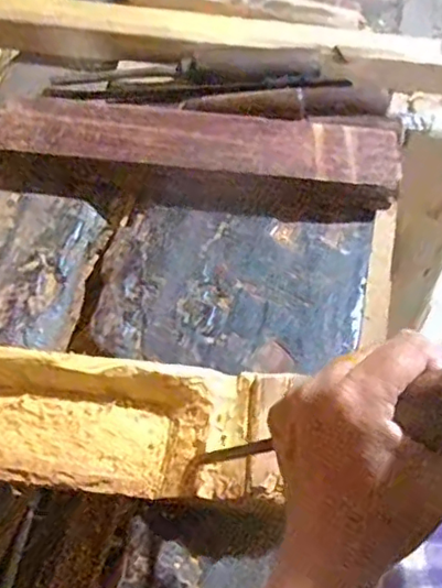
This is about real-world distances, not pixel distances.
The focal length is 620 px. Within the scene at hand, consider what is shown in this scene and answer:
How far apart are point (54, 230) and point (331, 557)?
0.374 metres

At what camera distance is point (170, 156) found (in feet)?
1.777

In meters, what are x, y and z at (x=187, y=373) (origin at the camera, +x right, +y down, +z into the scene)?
(-0.023, 0.055, 0.426)

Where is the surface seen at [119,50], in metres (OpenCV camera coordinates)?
(-0.104, -0.251, 0.654)

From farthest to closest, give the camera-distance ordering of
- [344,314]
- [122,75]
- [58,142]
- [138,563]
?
[122,75] → [58,142] → [344,314] → [138,563]

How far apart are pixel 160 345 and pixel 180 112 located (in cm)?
22.8

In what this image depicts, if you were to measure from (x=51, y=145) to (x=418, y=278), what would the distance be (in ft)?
1.805

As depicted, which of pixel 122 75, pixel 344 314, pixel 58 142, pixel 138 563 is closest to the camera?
pixel 138 563

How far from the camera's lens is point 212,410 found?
41.3 cm

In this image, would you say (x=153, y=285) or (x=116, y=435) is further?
(x=153, y=285)

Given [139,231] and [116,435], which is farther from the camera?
[139,231]

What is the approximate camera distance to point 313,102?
57.8 cm

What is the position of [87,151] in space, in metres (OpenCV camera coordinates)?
(-0.115, -0.123, 0.544)

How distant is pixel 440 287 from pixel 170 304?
102.1 centimetres

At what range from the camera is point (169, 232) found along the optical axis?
0.541 meters

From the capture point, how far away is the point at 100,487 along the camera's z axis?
0.402 m

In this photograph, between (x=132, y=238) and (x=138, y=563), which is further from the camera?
(x=132, y=238)

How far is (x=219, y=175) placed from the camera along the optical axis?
53.9cm

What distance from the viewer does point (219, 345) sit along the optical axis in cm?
47.8

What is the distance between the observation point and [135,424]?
0.427 meters

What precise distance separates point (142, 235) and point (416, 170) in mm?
389

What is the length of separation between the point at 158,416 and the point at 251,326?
0.352ft

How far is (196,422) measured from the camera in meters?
0.412
